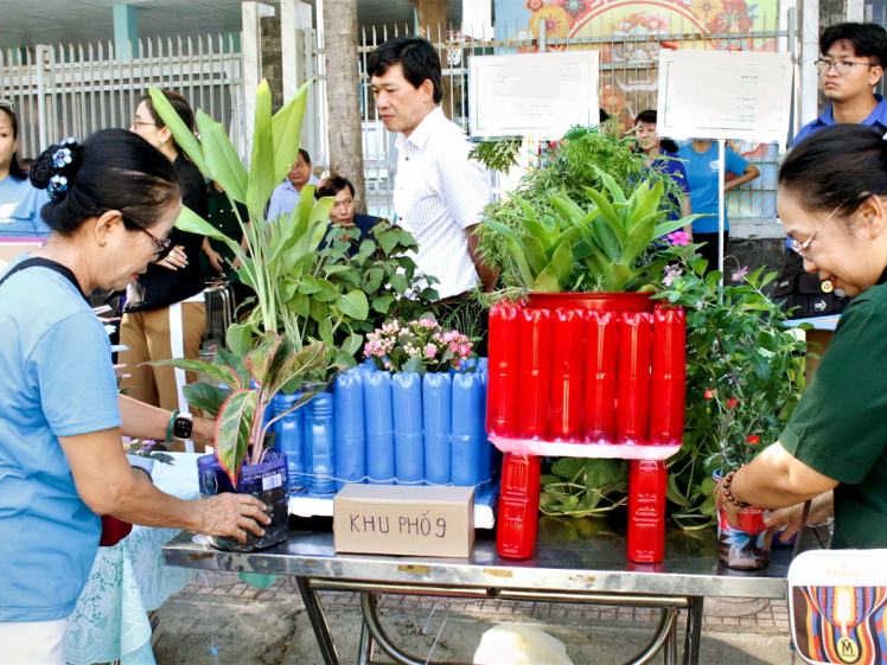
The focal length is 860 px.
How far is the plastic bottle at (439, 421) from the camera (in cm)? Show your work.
Edges: (437, 372), (436, 484)
Physical span ≈ 26.3 cm
Span in the image = √((437 - 436)² + (484 - 372)²) = 112 px
Distance = focal length · physical span / span in the image = 860 · 26.3 / 112 = 201.9 cm
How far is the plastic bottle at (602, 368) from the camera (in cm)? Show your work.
Edges: (602, 310), (598, 443)
Physical span ≈ 27.8 cm
Span in the image = √((602 - 598)² + (443 - 310)²) = 133 px
Distance = focal length · physical span / span in the image = 860 · 27.8 / 133 = 179.8 cm
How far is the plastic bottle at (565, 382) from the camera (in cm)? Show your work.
Edges: (568, 308), (566, 442)
Physical span ≈ 28.2 cm
Span in the image = √((568 - 566)² + (442 - 308)²) = 134 px
Distance = focal length · physical span / span in the image = 860 · 28.2 / 134 = 181.0 cm
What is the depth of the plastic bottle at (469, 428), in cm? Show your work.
Edges: (470, 372), (469, 486)
Physical span ≈ 26.6 cm
Span in the image = √((470 - 469)² + (486 - 372)²) = 114 px
Distance = focal length · physical span / span in the image = 860 · 26.6 / 114 = 200.7 cm
